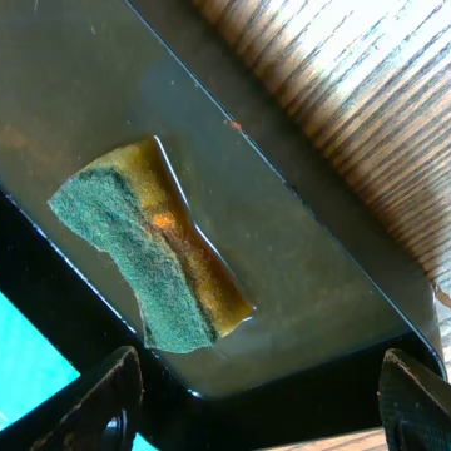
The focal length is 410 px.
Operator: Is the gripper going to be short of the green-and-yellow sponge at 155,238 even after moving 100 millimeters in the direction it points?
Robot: No
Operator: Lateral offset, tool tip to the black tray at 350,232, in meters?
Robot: Right: 0.028 meters
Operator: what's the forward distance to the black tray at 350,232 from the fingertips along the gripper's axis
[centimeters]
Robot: 4.2 centimeters
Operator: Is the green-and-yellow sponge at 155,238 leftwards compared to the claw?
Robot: Yes
